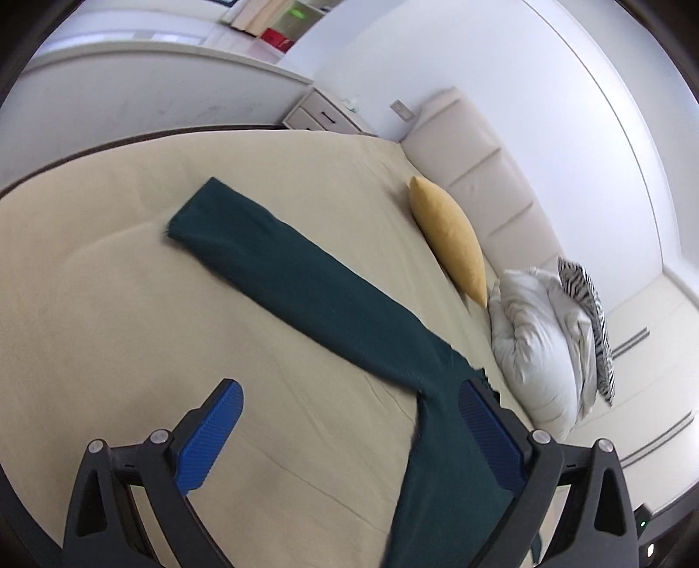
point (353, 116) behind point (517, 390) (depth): 84.9 centimetres.
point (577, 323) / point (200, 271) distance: 99.9 centimetres.
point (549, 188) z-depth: 148.6 centimetres.
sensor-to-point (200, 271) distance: 19.0 centimetres.
